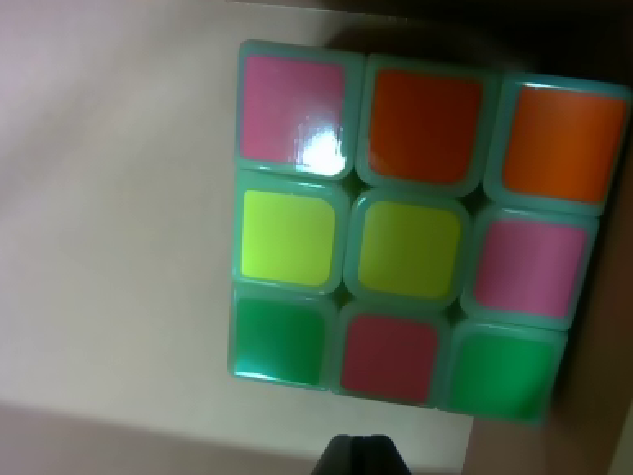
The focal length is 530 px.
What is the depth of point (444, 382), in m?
0.09
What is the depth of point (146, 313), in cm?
15.7
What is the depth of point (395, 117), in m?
0.07
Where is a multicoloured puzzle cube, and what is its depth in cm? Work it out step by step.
Pixel: (422, 225)
Endpoints: (235, 213), (589, 255)
Size in the image = √((589 - 235)² + (255 - 213)²) = 356 px
Actual size ≈ 5.4 cm
Distance = focal length × actual size / size in the image = 530 × 5.4 / 356 = 8.0 cm
